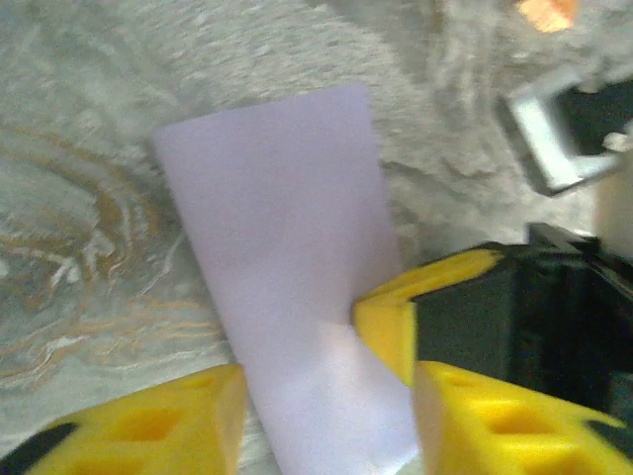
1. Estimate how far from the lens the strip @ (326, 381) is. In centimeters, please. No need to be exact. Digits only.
18
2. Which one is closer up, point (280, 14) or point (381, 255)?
point (280, 14)
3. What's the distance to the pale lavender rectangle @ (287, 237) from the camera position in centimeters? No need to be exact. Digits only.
15
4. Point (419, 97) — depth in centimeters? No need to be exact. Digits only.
18
